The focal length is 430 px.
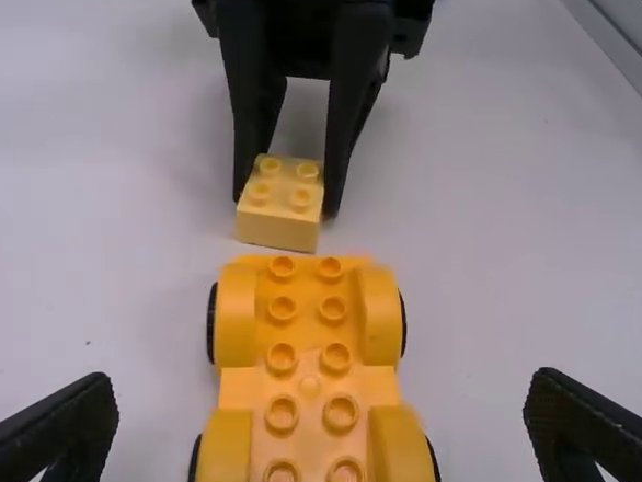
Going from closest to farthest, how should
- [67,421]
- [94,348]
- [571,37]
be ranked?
[67,421]
[94,348]
[571,37]

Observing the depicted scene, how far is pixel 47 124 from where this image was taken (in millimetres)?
214

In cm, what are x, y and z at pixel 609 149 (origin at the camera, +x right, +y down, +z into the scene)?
(17.2, -5.5, 25.3)

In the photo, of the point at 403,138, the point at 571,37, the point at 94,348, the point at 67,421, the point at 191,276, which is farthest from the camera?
the point at 571,37

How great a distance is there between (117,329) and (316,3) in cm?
13.9

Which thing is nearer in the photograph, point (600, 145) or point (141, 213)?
point (141, 213)

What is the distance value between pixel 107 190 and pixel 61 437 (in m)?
0.137

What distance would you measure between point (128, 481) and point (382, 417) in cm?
7.4

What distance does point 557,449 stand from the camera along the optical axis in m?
0.084

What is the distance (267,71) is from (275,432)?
5.59 inches

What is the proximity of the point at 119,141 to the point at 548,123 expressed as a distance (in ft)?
0.814

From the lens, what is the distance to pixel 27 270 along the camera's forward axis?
6.29 inches

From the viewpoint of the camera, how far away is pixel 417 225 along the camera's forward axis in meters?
0.196

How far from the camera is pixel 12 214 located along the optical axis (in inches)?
6.91

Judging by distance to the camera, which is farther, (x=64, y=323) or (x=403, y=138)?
(x=403, y=138)

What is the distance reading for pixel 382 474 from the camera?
3.98 inches

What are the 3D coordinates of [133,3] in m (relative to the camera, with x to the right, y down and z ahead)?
(-0.137, -0.173, 0.309)

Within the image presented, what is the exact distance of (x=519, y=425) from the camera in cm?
14.2

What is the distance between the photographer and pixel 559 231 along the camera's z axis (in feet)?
0.666

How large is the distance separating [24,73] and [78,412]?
0.238 metres

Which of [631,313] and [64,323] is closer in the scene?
[64,323]

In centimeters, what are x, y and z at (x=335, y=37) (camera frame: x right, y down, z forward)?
(0.5, -7.6, 15.9)

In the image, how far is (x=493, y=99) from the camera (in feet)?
0.905
